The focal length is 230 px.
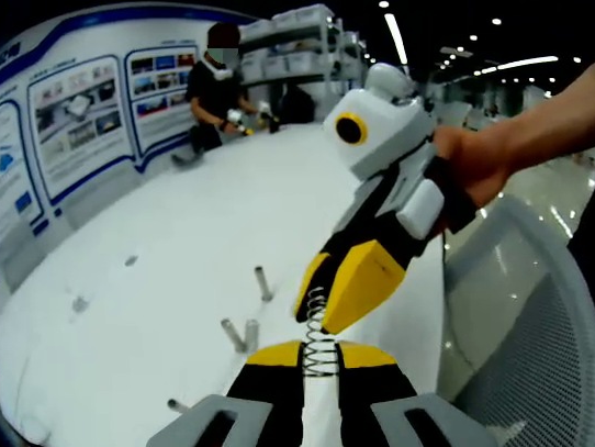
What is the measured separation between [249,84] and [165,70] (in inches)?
39.45

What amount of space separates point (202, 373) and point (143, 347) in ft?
0.373

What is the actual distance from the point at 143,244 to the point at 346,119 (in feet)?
1.780

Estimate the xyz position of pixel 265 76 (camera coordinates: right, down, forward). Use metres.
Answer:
(-0.404, -1.713, 2.315)

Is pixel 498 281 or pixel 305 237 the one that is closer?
pixel 498 281

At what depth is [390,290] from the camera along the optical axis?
11.4cm

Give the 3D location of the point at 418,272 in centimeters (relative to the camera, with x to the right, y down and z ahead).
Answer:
(18.7, 7.6, 32.1)

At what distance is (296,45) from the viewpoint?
2.927 metres

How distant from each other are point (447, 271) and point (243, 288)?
328 mm

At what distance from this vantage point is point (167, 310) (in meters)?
0.309

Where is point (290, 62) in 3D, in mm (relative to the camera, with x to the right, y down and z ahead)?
(-110, -1760, 2104)

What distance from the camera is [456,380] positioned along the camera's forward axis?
18.0cm

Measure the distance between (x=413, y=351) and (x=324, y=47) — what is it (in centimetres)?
235.1

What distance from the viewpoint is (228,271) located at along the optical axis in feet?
1.234

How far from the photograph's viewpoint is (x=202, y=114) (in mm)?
1241

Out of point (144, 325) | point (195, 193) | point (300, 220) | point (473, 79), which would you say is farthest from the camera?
point (473, 79)

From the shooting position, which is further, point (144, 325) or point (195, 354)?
point (144, 325)

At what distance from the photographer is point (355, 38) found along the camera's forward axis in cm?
251.6

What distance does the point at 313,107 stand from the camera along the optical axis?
7.260 ft

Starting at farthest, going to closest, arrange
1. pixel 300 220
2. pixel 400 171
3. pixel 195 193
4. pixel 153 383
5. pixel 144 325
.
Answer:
pixel 195 193 → pixel 300 220 → pixel 144 325 → pixel 153 383 → pixel 400 171

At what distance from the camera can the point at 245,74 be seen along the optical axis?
2.374 metres

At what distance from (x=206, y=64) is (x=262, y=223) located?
1320 millimetres

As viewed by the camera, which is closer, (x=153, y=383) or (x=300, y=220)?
(x=153, y=383)
